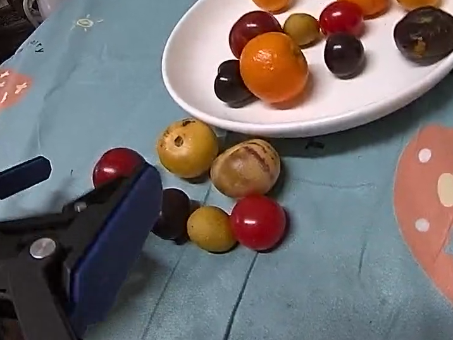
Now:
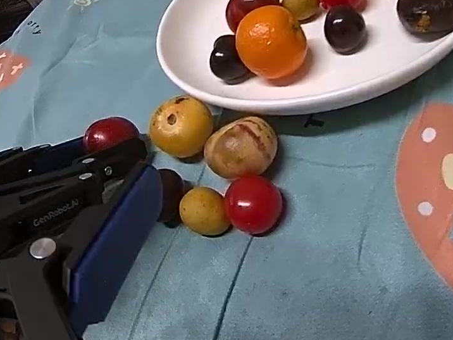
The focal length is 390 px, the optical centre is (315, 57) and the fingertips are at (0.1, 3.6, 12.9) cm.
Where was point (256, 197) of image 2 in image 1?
[261, 215]
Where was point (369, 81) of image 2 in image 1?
[369, 105]
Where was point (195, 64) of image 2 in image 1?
[200, 88]
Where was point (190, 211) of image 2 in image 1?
[198, 228]
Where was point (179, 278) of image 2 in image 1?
[188, 292]
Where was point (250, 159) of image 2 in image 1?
[256, 179]
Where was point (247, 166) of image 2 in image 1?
[252, 186]
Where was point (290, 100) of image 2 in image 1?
[292, 124]
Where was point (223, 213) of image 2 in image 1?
[229, 230]
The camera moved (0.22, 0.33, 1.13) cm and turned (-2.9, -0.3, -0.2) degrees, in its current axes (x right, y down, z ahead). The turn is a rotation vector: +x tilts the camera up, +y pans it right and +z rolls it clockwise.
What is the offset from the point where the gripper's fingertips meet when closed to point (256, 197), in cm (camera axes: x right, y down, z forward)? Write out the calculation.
Match in image 1: (261, 215)
Lens distortion: too large to triangulate
Estimated depth ≈ 17.4 cm
Right of the camera ≈ -2.8 cm
Down from the camera ≈ 6.6 cm
From the fingertips = (right, down, depth) - fingertips = (-2.8, 6.6, 17.4) - (0.1, 3.6, 12.9) = (-2.9, 3.0, 4.5) cm
Would closing now pinch that exact spot? no
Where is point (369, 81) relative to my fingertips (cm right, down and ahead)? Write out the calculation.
Match in image 1: (369, 105)
Lens distortion: small
Without the rotation = (369, 105) rotated by (2.9, 0.3, 0.2) degrees = (371, 85)
Disparity in y = 85 - 81 = 4 px, too small to triangulate
Estimated depth ≈ 19.1 cm
Right of the camera = (x - centre x) × depth / focal length = (369 - 315) × 19.1 / 390 = 2.6 cm
Down from the camera = (y - centre y) × depth / focal length = (81 - 57) × 19.1 / 390 = 1.2 cm
From the fingertips = (right, down, depth) - fingertips = (2.6, 1.2, 19.1) - (0.1, 3.6, 12.9) = (2.5, -2.4, 6.2) cm
Would closing now pinch that exact spot? no
